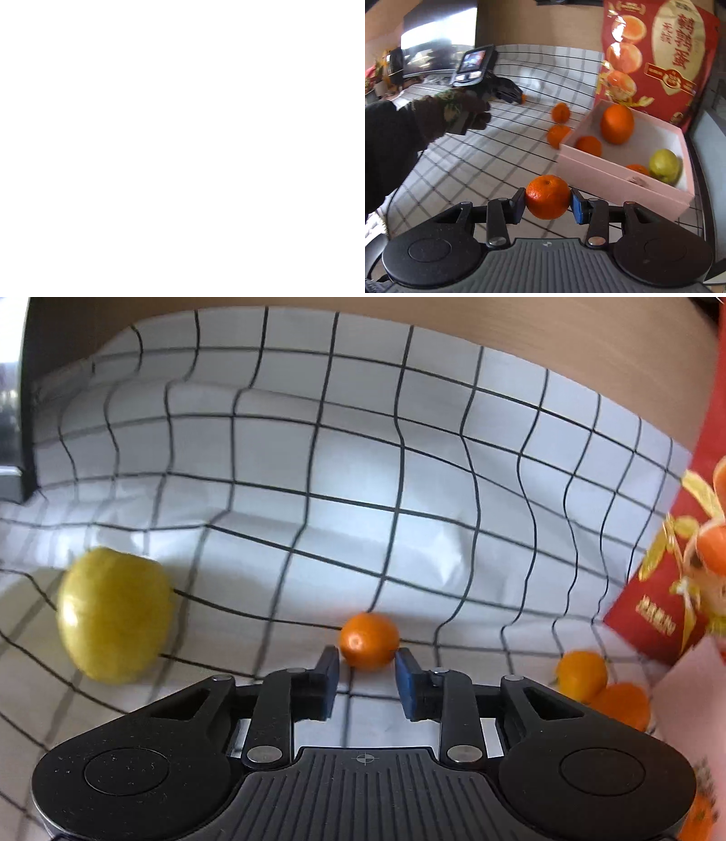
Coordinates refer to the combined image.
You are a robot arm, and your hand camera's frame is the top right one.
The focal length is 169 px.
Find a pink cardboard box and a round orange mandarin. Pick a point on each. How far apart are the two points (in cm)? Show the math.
Pink cardboard box: pixel (624, 187), depth ≈ 19.7 cm
Round orange mandarin: pixel (547, 197), depth ≈ 11.4 cm
Gap across the image ≈ 10.0 cm
Depth gap = 19.7 - 11.4 = 8.3 cm
Distance = sqrt(gap across the image^2 + depth gap^2) = sqrt(10.0^2 + 8.3^2) = 13.0 cm
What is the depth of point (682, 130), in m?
0.293
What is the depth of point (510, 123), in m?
0.382
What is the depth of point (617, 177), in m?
0.196
